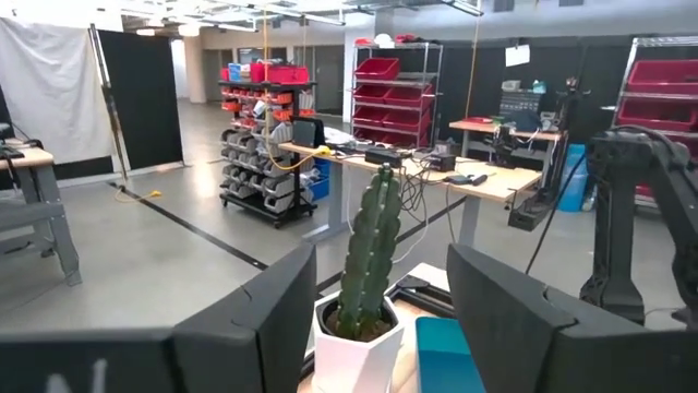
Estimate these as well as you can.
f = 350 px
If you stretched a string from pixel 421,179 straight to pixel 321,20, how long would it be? Estimated: 447.5 cm.
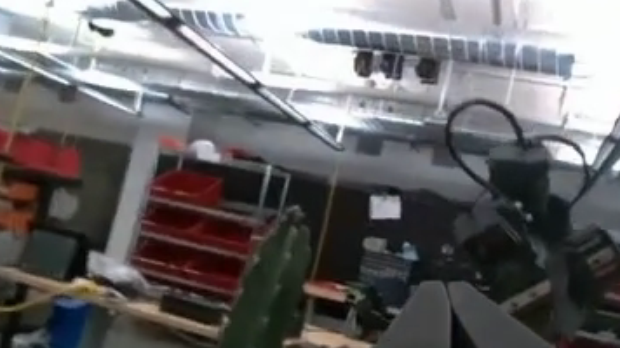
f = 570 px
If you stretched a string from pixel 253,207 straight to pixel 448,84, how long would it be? Estimated: 230.7 cm.
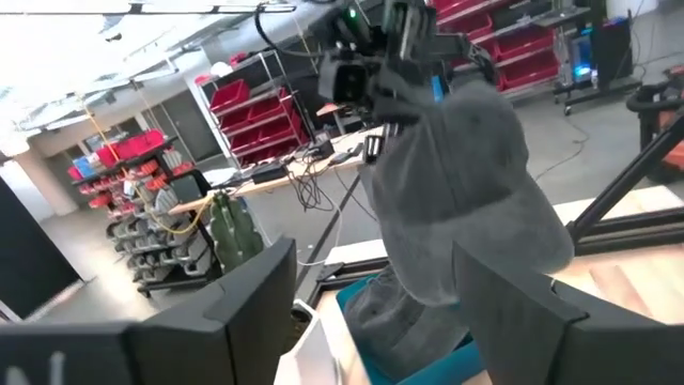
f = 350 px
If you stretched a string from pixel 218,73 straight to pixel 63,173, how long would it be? Estimated: 278.4 cm.
